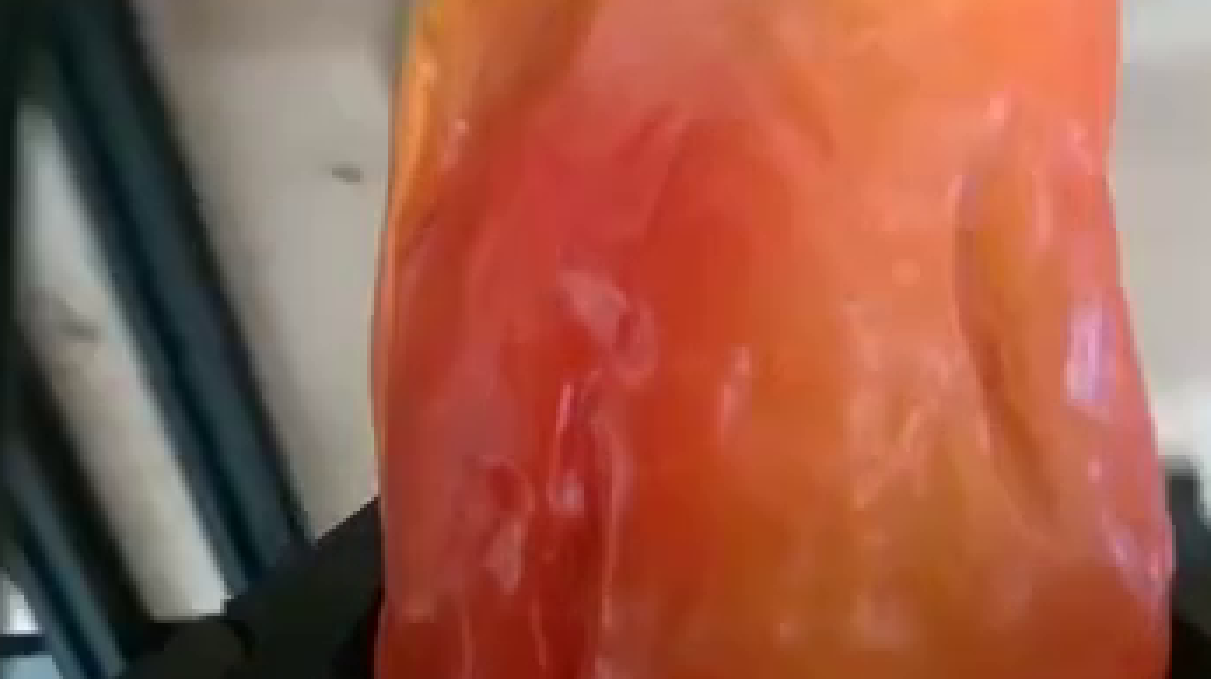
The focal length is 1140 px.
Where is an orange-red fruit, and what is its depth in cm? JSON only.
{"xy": [768, 337], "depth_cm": 6.7}
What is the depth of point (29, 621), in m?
0.323
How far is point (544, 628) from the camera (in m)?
0.068
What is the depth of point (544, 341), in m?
0.070
